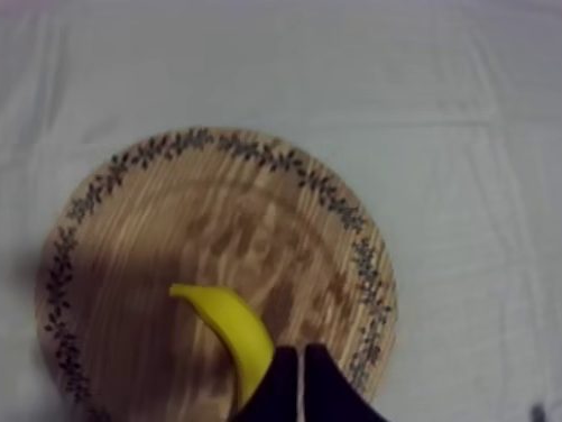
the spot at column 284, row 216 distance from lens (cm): 40.2
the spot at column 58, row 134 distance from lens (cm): 40.1
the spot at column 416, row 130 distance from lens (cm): 45.5
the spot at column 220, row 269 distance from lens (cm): 38.5
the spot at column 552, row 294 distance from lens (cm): 42.2
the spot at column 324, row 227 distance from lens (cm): 40.1
